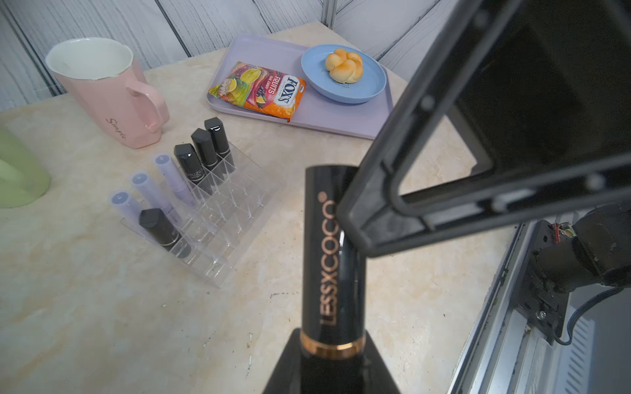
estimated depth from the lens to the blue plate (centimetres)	50
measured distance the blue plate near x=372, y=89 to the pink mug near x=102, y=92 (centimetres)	46
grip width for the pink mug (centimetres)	8
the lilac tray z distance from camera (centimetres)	45
